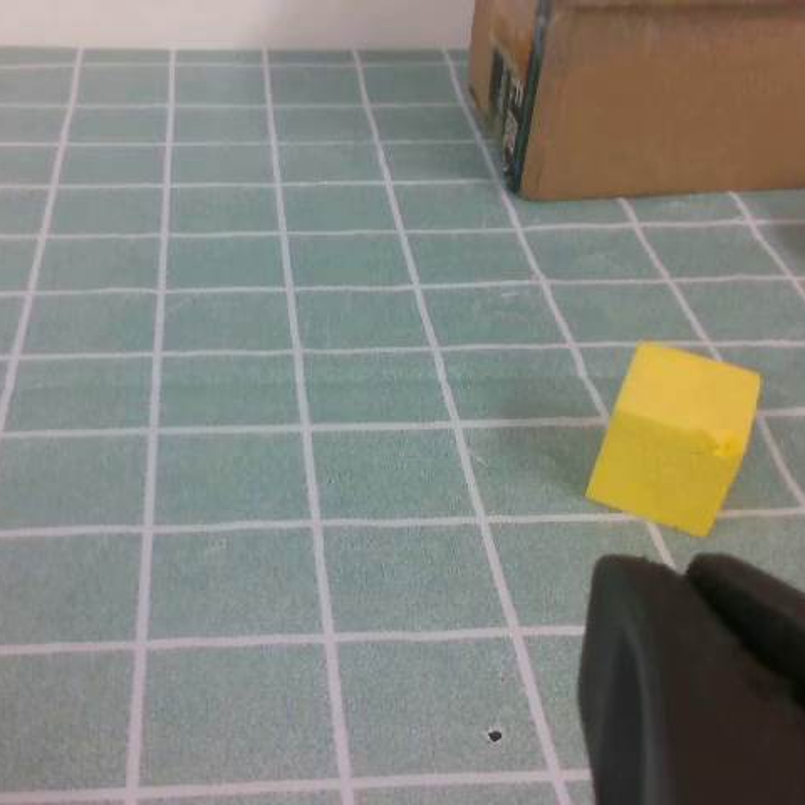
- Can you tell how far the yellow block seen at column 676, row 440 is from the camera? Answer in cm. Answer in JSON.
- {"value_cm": 27.6}
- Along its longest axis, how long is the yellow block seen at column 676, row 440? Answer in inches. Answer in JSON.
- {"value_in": 1.9}
